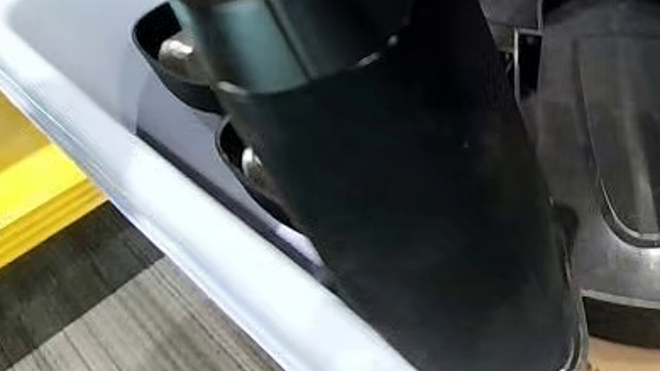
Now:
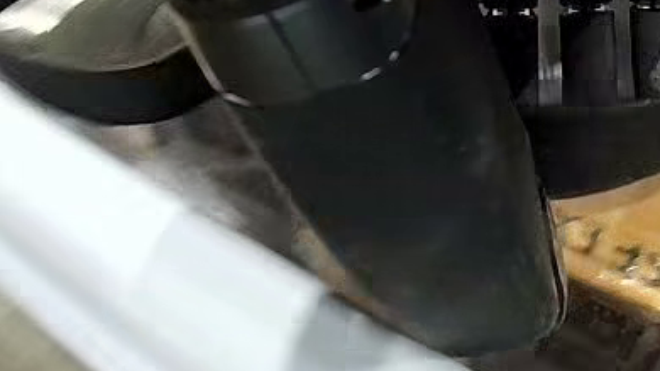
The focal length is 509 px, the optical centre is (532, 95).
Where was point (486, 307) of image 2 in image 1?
on the gripper
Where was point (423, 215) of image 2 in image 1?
on the gripper
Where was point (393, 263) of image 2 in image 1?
on the gripper
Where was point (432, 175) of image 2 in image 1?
on the gripper
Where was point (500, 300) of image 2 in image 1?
on the gripper
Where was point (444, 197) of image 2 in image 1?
on the gripper
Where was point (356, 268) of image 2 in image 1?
on the gripper
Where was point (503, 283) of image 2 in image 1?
on the gripper
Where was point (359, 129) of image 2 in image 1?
on the gripper
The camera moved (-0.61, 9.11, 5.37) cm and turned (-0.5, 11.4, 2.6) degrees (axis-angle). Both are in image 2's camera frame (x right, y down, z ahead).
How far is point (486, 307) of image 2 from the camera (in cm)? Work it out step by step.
Same point in image 1: it moves with the camera, so can't triangulate
Depth ≈ 8.7 cm
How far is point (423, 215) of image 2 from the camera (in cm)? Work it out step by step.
Same point in image 1: it moves with the camera, so can't triangulate
Depth ≈ 7.1 cm
